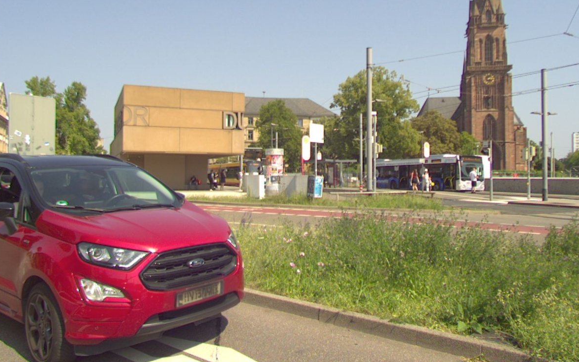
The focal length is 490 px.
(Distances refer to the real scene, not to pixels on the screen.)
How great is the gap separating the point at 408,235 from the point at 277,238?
2541 millimetres

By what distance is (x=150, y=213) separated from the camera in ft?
13.5

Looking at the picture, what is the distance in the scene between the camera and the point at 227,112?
124 feet

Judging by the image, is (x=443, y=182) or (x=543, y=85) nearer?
(x=543, y=85)

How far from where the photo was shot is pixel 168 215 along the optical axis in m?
4.14

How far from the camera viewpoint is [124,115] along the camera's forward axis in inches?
1364

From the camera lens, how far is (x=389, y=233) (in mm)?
6375

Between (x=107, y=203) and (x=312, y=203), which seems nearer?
(x=107, y=203)

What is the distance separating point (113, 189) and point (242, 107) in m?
32.9

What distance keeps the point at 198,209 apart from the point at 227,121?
3380 cm

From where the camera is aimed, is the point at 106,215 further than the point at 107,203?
No

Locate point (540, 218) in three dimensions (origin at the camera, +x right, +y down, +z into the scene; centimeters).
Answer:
(904, 129, 1803)

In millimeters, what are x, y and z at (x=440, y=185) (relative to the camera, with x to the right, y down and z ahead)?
(11846, 320, 39069)

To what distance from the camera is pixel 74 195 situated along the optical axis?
5.74m

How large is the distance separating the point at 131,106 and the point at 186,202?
3229 centimetres

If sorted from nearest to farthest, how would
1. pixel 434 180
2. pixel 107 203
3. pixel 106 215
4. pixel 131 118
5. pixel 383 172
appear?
pixel 106 215 → pixel 107 203 → pixel 131 118 → pixel 434 180 → pixel 383 172

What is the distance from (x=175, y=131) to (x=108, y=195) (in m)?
31.5

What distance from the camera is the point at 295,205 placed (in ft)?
69.3

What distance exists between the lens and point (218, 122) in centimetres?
3733

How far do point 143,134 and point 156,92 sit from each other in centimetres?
316

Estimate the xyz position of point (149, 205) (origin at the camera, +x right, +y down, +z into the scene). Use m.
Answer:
(-1.31, 0.22, 4.54)

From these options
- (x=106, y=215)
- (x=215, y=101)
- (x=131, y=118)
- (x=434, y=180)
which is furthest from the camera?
(x=434, y=180)

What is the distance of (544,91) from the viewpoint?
2741 centimetres
